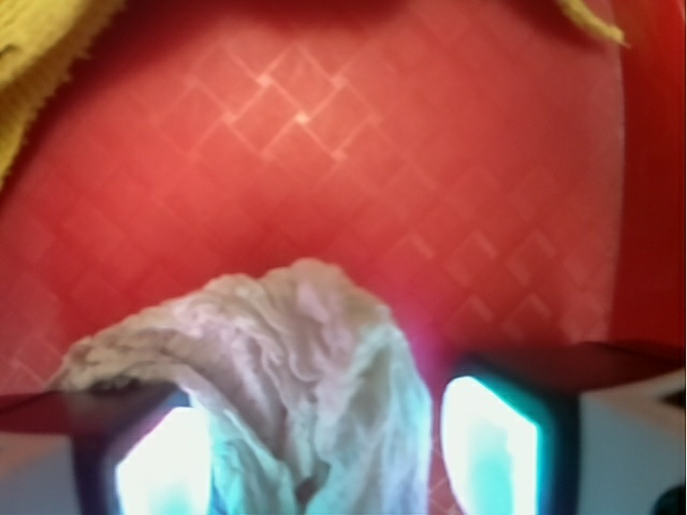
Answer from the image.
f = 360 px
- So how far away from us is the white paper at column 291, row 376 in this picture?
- It's roughly 57 mm from the lens.
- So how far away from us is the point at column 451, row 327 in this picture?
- It's roughly 63 mm from the lens.
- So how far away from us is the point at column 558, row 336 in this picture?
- It's roughly 65 mm from the lens.
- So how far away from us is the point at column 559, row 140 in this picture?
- It's roughly 58 mm from the lens.
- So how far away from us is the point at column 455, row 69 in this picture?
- It's roughly 55 mm from the lens.
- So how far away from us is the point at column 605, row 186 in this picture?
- It's roughly 61 mm from the lens.
